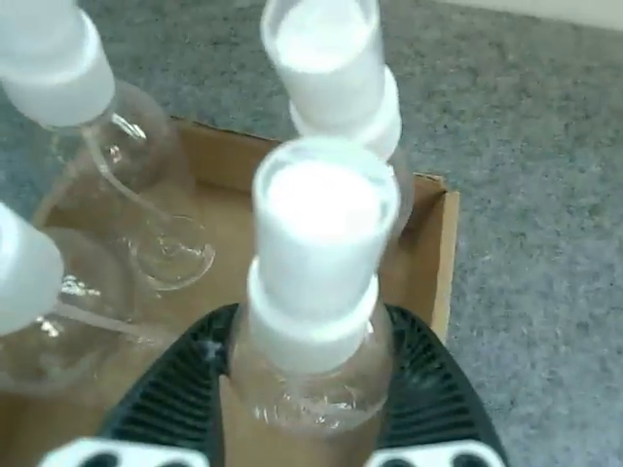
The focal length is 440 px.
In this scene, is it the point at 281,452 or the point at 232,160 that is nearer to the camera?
the point at 281,452

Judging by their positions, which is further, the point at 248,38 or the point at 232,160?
the point at 248,38

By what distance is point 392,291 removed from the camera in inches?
7.80

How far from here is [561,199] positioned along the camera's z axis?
224 mm

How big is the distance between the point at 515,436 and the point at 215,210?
16.2 cm

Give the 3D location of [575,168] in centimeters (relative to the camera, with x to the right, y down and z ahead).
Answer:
(13.3, -3.4, 23.3)

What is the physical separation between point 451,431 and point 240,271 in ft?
0.44

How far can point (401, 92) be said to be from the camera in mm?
244

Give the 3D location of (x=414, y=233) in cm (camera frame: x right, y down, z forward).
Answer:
(4.3, 0.0, 20.7)

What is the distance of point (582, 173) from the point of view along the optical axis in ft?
0.76

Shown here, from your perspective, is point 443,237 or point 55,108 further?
point 443,237

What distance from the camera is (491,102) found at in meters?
0.25

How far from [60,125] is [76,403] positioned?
0.397 feet

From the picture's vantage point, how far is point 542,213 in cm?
22.0

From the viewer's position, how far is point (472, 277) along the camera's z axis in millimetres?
204

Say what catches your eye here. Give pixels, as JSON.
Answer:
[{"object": "upright capped bottle", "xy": [310, 292]}]

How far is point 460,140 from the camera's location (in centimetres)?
23.4
